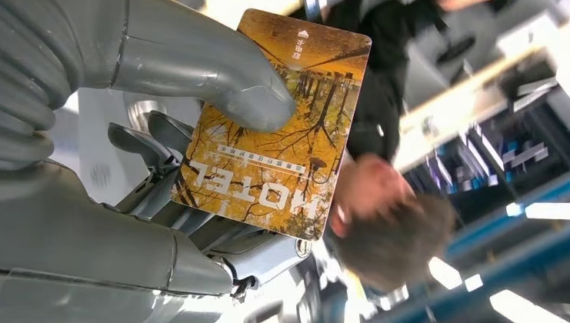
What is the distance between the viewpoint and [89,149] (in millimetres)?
1398

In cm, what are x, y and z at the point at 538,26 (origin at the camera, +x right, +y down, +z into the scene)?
(174.0, -92.6, 228.6)

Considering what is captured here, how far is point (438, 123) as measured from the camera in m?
2.841

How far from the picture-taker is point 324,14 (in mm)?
669

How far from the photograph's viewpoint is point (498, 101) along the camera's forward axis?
274.1 cm

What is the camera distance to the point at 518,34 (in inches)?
91.40

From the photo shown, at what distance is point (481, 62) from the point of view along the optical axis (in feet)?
8.147

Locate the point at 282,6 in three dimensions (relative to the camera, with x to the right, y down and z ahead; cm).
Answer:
(-0.4, -27.6, 59.3)

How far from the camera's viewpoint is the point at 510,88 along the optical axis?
2701 mm

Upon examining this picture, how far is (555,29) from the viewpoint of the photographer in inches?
89.50

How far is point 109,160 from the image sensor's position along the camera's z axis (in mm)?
1376

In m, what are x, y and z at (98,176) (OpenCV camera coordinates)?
(-0.782, 0.063, 1.375)
